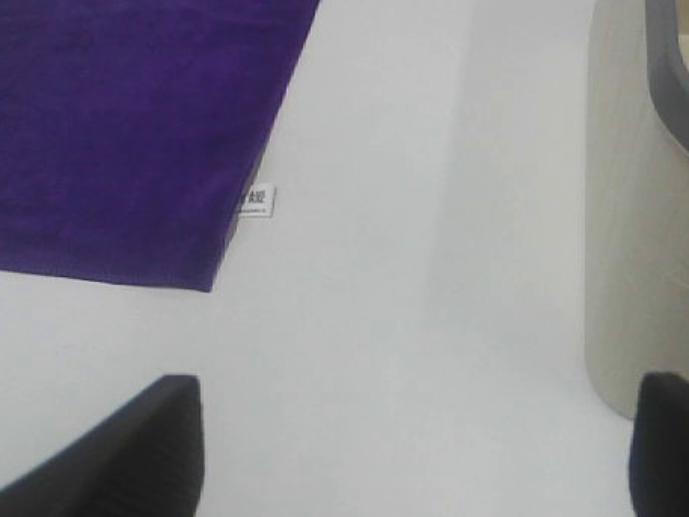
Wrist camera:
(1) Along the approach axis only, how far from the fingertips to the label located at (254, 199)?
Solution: 35.1 cm
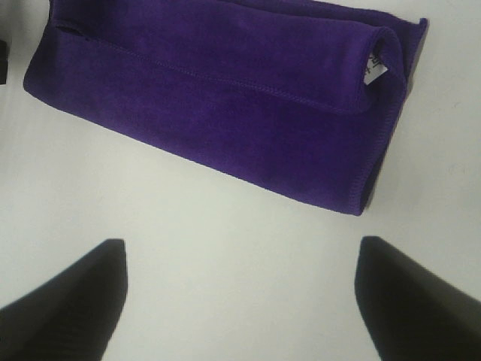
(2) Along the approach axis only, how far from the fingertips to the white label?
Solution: 14.2 cm
